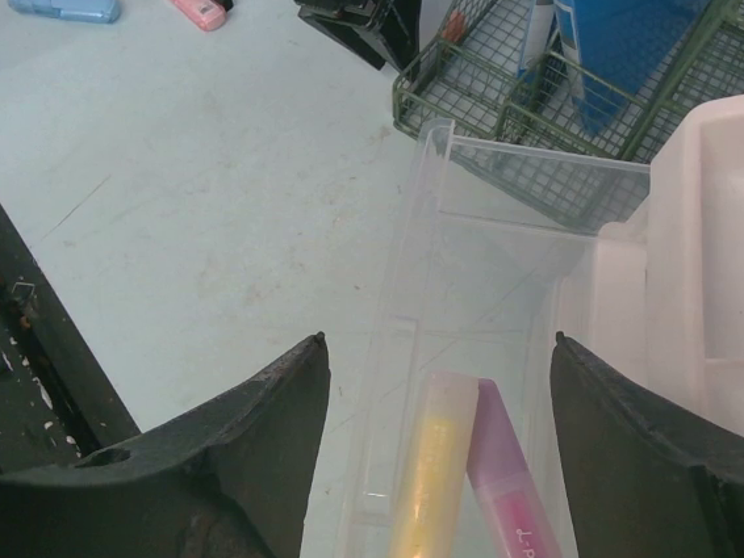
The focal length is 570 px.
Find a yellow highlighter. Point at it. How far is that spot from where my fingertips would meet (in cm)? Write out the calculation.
Where the fingertips would meet: pixel (438, 346), depth: about 14.9 cm
Yellow highlighter: pixel (426, 508), depth: about 20.5 cm
Ahead = object depth - fingertip depth = 20.5 - 14.9 = 5.6 cm
Right of the fingertips: about -0.5 cm
Down from the fingertips: about 6.5 cm
Straight-line distance = sqrt(ahead^2 + right^2 + down^2) = sqrt(5.6^2 + (-0.5)^2 + 6.5^2) = 8.6 cm
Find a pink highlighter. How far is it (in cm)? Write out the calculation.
Pixel: (500, 478)
Edge pixels: (480, 506), (532, 486)
Size in pixels = sqrt((532 - 480)^2 + (506 - 486)^2) = 56 px
Physical size: about 2.2 cm
Distance from the camera = focal length * physical size / size in pixels = 570 * 2.2 / 56 = 22.4 cm
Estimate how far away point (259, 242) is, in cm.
41.7
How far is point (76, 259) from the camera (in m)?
0.40
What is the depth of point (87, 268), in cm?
39.5
